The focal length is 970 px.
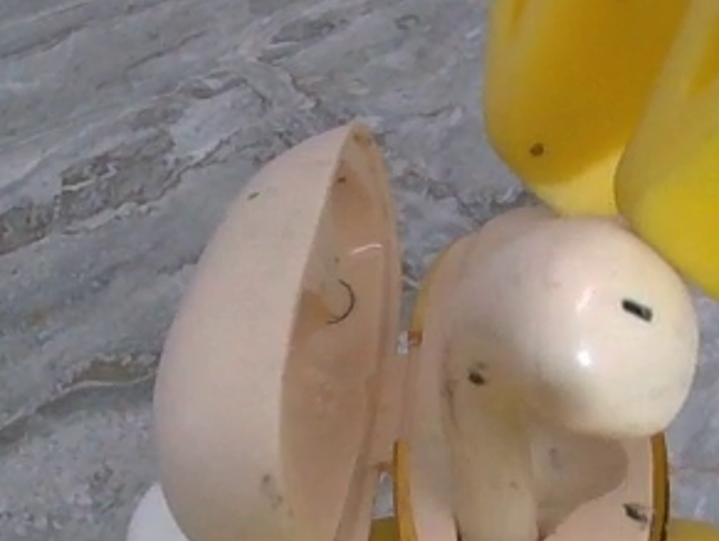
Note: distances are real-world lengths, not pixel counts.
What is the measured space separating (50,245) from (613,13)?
35.0 cm

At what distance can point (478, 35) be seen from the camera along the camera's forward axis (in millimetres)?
483

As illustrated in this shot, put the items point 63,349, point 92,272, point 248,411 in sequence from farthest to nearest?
point 92,272 > point 63,349 > point 248,411

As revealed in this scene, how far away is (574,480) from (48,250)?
0.349 meters

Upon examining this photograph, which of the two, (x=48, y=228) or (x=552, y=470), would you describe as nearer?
(x=552, y=470)

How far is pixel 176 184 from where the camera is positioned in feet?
1.373

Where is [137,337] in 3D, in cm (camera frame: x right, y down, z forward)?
(-7.7, 2.3, 36.0)

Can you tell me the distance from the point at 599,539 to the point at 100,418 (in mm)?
281

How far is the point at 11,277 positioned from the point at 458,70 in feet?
0.711

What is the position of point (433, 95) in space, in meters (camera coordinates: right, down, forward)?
(0.035, -0.082, 0.451)

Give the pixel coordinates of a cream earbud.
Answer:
(569, 337)

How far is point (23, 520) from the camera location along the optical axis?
311 mm

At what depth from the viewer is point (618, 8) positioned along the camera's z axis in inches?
2.95

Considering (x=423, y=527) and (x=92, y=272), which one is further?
(x=92, y=272)

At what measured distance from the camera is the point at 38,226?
406 mm

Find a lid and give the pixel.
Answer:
(273, 371)

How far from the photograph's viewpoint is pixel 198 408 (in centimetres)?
6.8

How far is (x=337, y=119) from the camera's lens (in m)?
0.442

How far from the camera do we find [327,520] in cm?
7.5
